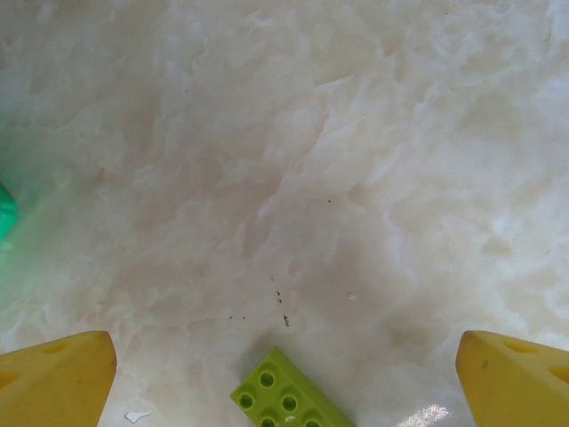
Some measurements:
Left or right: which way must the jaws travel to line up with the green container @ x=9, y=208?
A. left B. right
A
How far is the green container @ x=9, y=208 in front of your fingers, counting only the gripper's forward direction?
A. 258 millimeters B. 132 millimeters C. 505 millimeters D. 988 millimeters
B
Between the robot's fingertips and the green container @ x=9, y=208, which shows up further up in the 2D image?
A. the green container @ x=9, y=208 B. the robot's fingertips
A
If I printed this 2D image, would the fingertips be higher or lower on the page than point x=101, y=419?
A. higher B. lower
A
